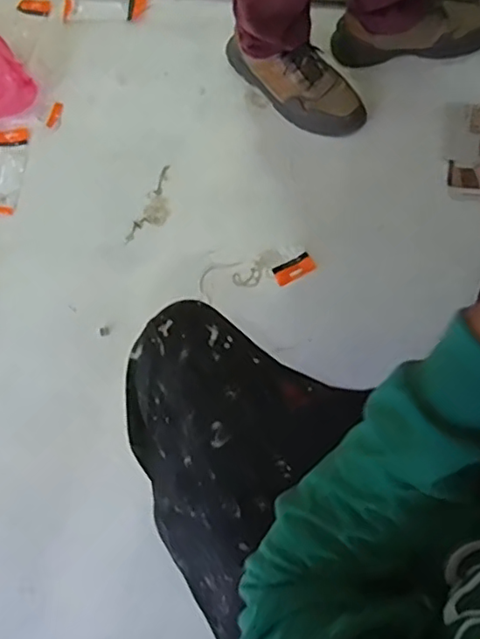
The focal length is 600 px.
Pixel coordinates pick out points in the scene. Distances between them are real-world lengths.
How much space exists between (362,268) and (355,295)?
0.047 metres

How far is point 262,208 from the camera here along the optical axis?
1017mm

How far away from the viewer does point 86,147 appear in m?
1.071

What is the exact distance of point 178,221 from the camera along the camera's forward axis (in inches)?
40.32

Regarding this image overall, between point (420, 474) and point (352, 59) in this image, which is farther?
point (352, 59)

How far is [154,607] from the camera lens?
880mm

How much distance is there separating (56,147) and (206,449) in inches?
28.16

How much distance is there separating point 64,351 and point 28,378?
68mm

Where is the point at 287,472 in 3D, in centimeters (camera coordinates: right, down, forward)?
(4.5, 14.4, 57.9)

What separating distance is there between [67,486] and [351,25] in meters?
0.892

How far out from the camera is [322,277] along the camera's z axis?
0.987 metres

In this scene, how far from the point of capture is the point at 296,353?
95.5 centimetres

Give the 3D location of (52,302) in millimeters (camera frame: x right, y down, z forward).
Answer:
(-311, -29, 998)

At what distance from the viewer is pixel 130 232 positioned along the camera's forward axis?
3.360ft

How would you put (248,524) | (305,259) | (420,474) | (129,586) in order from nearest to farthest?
(420,474) < (248,524) < (129,586) < (305,259)

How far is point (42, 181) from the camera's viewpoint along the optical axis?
1.053m

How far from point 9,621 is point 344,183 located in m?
0.844

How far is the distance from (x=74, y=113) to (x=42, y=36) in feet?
0.641

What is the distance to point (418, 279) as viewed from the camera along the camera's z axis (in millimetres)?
983

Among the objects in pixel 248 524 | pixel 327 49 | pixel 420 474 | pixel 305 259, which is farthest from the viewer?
pixel 327 49

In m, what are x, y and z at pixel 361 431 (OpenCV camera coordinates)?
(0.075, 0.069, 0.375)

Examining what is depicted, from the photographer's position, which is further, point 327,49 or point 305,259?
point 327,49

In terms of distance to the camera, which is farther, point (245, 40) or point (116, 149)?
point (116, 149)
